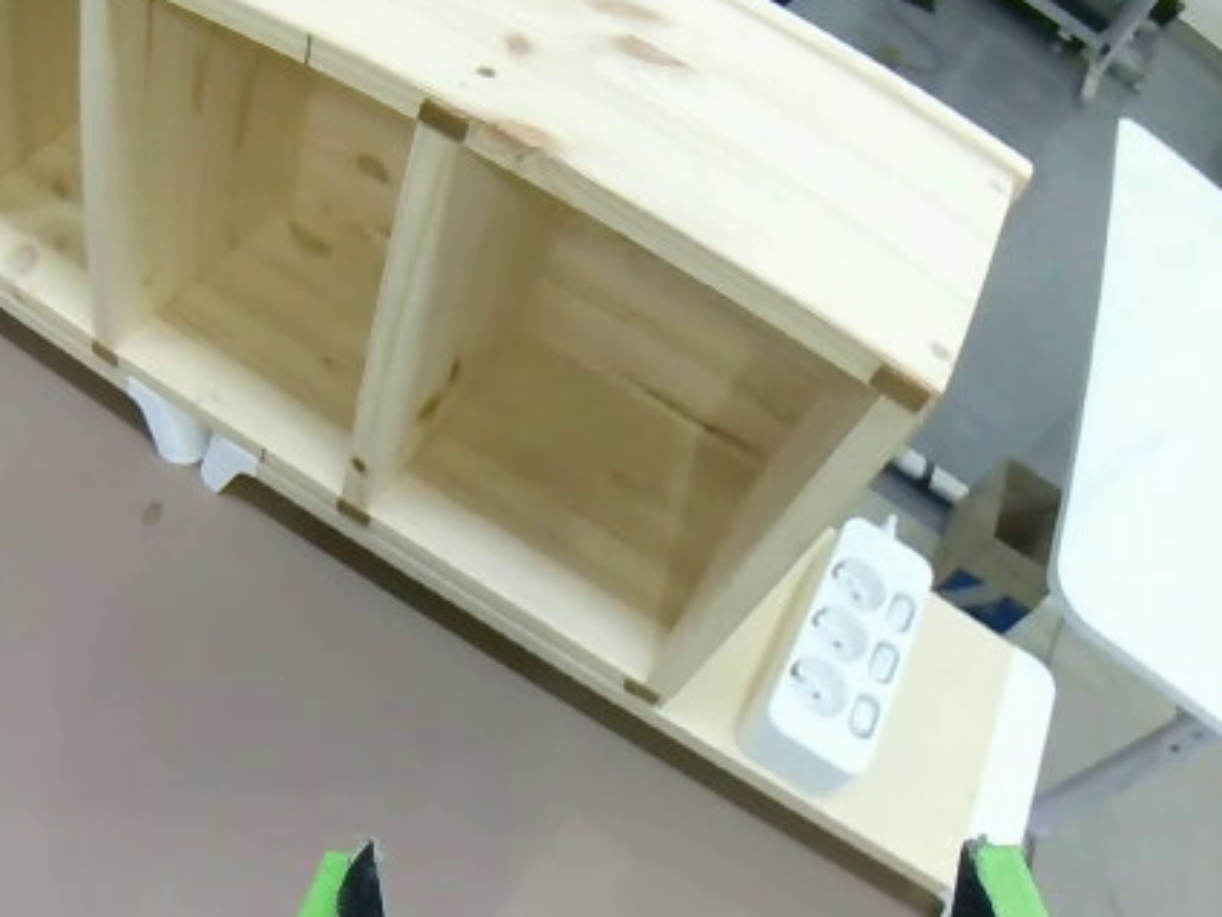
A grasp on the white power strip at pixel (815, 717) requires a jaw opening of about 74 millimeters.
